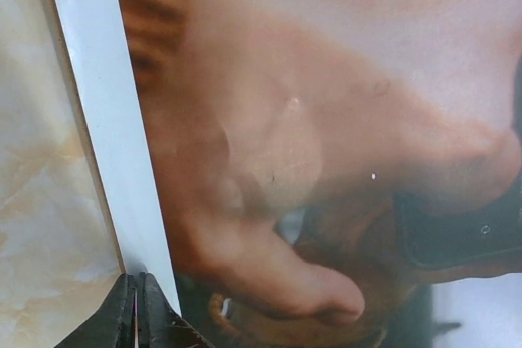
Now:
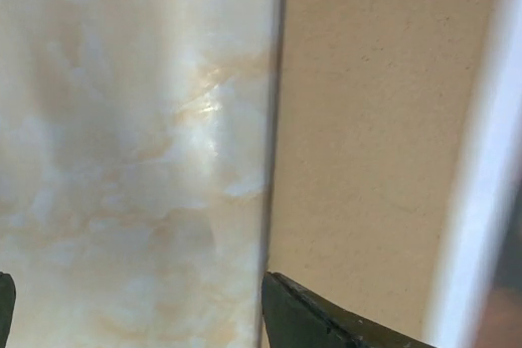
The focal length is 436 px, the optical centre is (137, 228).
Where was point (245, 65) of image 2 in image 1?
[55, 153]
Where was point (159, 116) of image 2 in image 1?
out of view
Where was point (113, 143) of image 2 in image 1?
out of view
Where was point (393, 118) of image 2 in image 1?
[232, 182]
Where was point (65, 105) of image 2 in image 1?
out of view
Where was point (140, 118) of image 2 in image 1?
out of view
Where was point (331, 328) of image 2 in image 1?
on the gripper
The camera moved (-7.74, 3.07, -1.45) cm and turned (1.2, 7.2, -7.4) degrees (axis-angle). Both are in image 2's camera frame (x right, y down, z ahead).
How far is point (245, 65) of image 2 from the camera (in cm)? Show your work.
Same point in image 1: (55, 153)
Lens distortion: small
Corrected for the turn = (55, 153) rotated by (-1.2, -7.2, 7.4) degrees = (7, 146)
Disparity in x = 7 - 245 = -238 px
Pixels from centre = 7 - 137 = -130 px
Depth = (focal length * move right - pixels from centre * move ahead) / disparity = (436 * (-7.74) - (-130) * (-1.45)) / (-238) = (-3374.64 - 188.5) / (-238) = -3563.14 / (-238) = 15.0 cm
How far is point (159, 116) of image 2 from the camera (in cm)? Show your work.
Same point in image 1: out of view, so can't triangulate
Estimated depth ~ 15.7 cm
